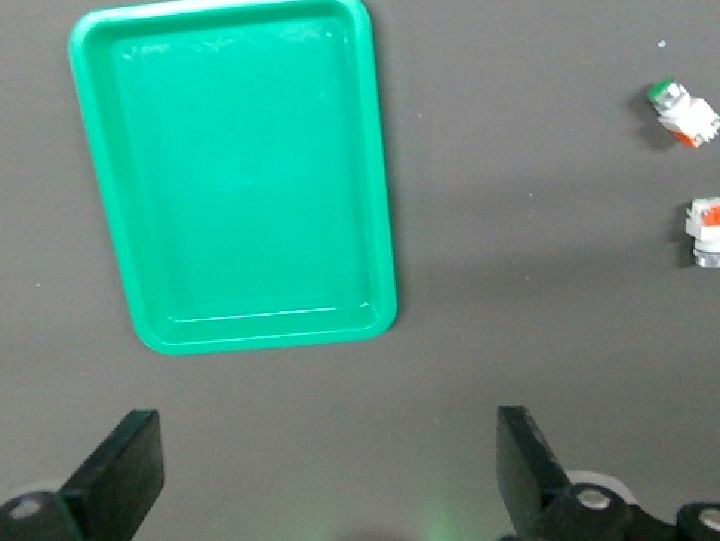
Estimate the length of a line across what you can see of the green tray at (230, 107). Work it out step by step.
Actual size: about 26.2 cm
Opposite edges: (101, 188), (382, 157)
Size in pixels = sqrt((382 - 101)^2 + (188 - 157)^2) = 283 px
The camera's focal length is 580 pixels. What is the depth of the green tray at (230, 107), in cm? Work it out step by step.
Distance = focal length * actual size / size in pixels = 580 * 26.2 / 283 = 53.7 cm
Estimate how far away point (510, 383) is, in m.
0.619
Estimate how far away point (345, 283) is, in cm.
58.4
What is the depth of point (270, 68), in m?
0.525
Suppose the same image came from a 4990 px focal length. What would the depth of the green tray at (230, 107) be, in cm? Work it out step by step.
Distance = focal length * actual size / size in pixels = 4990 * 26.2 / 283 = 462.0 cm
